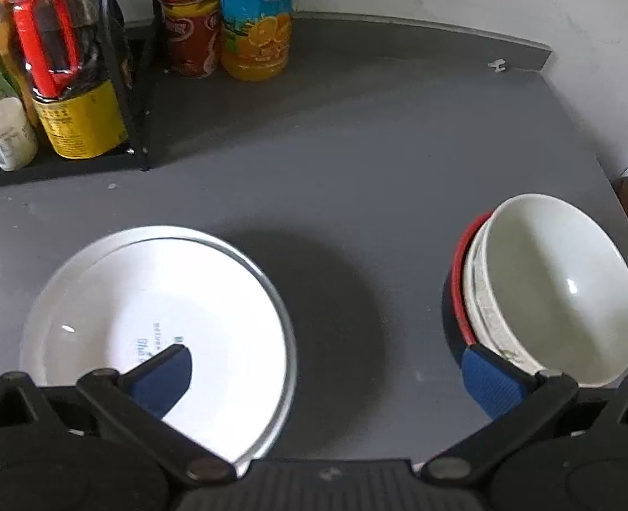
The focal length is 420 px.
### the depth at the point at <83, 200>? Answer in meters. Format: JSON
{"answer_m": 0.361}

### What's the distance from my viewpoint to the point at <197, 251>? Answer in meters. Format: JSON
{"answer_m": 0.297}

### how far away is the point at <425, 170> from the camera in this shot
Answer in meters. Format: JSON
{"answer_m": 0.424}

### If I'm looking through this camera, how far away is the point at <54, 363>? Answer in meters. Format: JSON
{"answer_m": 0.266}

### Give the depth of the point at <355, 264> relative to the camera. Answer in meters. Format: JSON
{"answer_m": 0.362}

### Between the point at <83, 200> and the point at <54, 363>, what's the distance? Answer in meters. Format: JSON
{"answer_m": 0.168}

